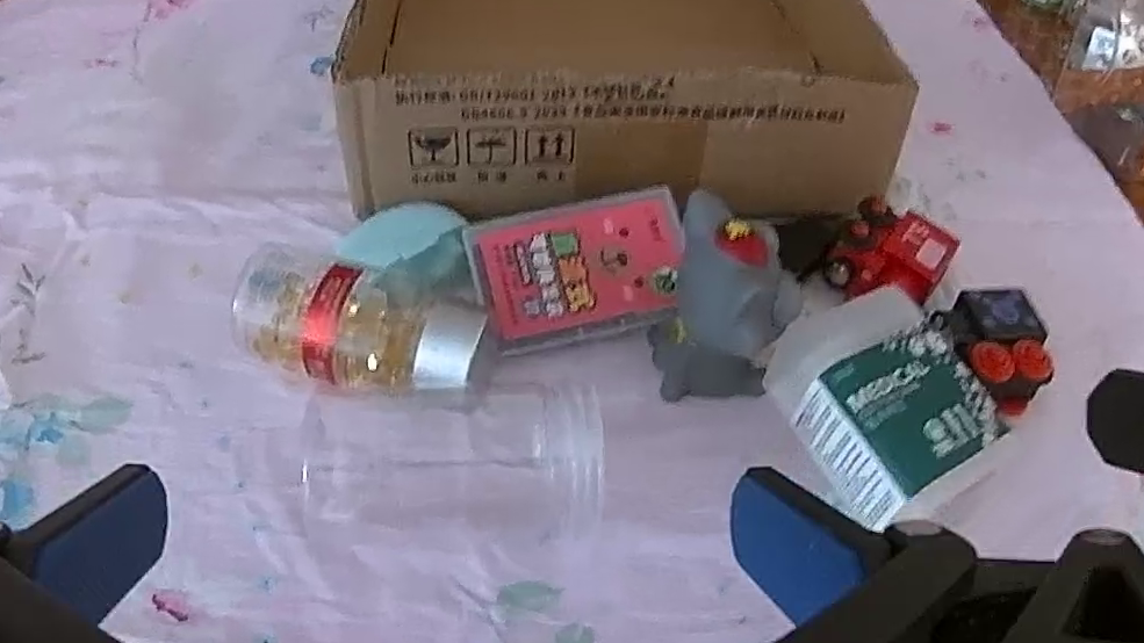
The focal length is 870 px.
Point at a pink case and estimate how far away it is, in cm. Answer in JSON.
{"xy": [566, 280], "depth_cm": 33.3}
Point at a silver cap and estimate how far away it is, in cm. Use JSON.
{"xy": [451, 347], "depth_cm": 28.7}
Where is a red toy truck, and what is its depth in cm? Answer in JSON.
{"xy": [891, 251], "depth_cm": 32.8}
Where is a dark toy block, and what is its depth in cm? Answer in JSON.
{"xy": [1001, 349], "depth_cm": 28.6}
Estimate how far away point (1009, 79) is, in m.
0.476
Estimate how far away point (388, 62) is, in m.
0.458
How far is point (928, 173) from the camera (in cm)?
40.7
